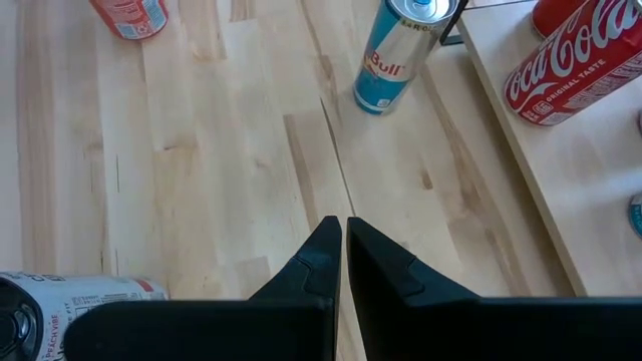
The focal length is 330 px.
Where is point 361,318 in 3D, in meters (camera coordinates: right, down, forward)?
(0.011, 0.037, 0.087)

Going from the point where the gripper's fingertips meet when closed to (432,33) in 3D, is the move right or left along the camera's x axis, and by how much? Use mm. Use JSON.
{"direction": "right", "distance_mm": 72}

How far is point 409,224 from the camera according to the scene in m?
0.316

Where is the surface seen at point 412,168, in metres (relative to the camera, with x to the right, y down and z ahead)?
(0.096, -0.010, 0.333)

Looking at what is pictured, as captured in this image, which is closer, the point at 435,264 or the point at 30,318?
the point at 30,318

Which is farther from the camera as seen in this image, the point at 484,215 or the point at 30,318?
the point at 484,215

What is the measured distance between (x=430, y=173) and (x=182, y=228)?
0.247 m

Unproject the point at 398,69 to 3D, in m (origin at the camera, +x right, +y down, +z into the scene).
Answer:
(0.067, -0.091, 0.272)

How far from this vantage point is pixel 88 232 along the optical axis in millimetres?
290

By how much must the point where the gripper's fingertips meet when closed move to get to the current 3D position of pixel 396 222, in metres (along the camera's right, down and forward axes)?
(0.064, 0.024, 0.206)

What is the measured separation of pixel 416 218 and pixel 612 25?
7.82 inches

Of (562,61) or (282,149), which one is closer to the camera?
(562,61)

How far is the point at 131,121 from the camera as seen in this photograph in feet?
1.064

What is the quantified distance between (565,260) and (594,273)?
0.071ft

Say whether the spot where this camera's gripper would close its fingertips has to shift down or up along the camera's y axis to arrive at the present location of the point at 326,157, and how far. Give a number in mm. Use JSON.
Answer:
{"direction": "up", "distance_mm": 39}

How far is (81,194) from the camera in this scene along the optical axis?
0.982 ft

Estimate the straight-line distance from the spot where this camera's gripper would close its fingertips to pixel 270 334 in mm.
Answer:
76

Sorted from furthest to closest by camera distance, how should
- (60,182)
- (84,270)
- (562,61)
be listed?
(60,182)
(84,270)
(562,61)

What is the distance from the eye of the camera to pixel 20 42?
341 mm

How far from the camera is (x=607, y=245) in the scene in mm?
277

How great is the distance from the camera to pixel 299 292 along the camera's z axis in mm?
60

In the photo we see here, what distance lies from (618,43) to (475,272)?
0.676 ft

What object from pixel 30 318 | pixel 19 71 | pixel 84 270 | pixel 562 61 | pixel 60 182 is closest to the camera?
pixel 30 318

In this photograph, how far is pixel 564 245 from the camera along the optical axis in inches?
10.82

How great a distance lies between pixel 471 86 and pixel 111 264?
16.04 inches

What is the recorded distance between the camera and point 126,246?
0.289 metres

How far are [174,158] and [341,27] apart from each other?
0.782 ft
